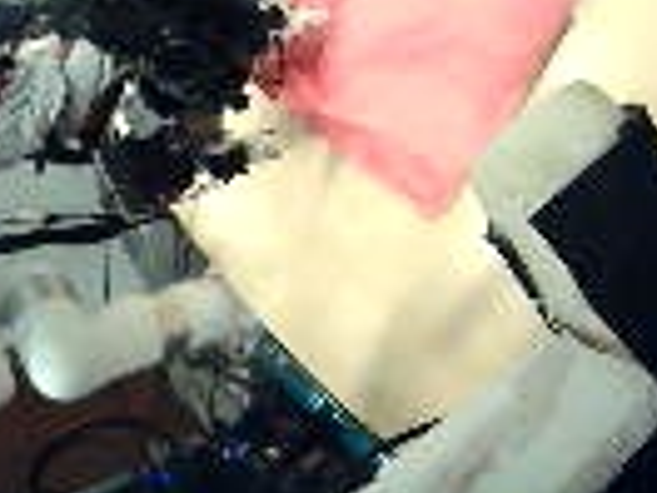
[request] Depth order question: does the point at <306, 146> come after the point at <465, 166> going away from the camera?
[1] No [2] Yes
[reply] [2]
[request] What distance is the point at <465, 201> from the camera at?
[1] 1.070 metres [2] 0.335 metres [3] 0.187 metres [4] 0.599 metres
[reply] [2]
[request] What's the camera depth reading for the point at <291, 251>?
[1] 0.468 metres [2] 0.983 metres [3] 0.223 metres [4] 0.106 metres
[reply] [1]
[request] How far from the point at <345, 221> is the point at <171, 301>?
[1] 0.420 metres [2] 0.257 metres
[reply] [2]
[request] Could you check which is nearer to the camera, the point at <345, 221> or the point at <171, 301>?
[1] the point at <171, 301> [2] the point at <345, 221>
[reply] [2]
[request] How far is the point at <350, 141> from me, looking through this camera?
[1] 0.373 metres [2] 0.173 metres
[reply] [1]
